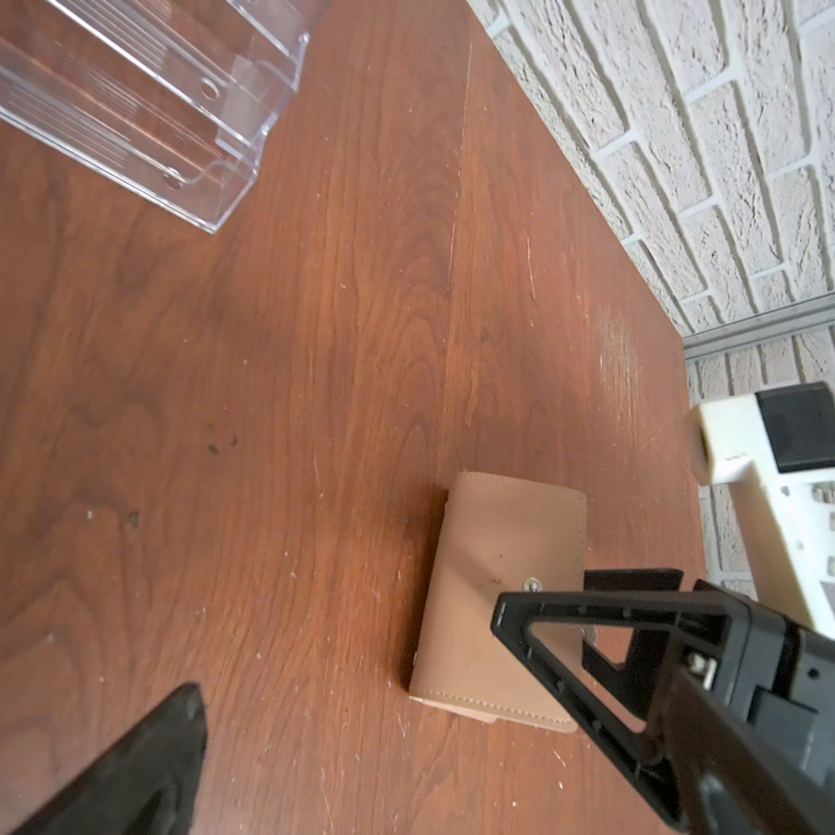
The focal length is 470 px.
### Report fingertip-to-tan card holder at 513,529 range.
a. 6 in
b. 3 in
a

